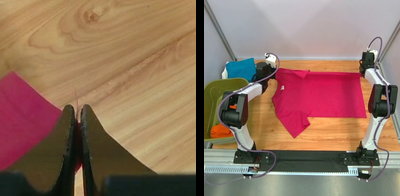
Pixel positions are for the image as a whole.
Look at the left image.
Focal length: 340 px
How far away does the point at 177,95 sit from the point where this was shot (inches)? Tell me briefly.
The estimated depth of the point at 177,95 from the camera is 10.2 in.
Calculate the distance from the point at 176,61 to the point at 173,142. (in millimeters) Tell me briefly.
The real-world distance between the point at 176,61 and the point at 173,142 is approximately 60 mm.
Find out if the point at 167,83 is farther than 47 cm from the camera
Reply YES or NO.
NO
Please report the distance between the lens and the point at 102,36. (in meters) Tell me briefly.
Measured from the camera, the point at 102,36 is 0.243 m away.
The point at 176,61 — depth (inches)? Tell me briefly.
The point at 176,61 is at a depth of 10.1 in.
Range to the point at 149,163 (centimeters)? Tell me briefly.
In camera coordinates, the point at 149,163 has a depth of 25.4 cm.
